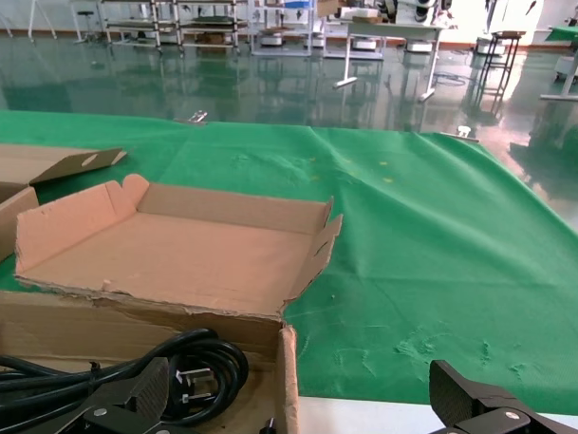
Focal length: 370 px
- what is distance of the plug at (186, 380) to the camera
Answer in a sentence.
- It's roughly 0.24 m from the lens.
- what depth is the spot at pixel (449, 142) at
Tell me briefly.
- Somewhere near 0.64 m.
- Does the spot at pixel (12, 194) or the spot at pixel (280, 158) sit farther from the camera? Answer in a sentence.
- The spot at pixel (280, 158) is the more distant one.
